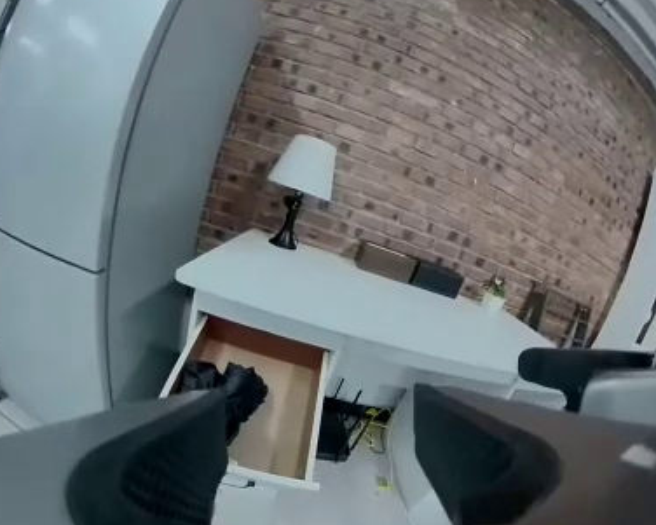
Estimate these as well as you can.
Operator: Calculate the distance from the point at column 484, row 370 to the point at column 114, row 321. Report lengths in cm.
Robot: Approximately 89.6 cm.
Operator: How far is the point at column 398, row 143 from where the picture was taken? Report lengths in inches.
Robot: The camera is 37.6 in from the point at column 398, row 143.
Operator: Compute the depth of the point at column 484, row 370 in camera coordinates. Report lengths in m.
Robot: I'd estimate 0.554 m.
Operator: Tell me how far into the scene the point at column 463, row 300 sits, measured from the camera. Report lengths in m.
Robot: Close to 1.011 m.
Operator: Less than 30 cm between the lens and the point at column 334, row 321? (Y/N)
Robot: N
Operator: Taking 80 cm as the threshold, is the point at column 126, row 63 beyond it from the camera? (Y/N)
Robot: N
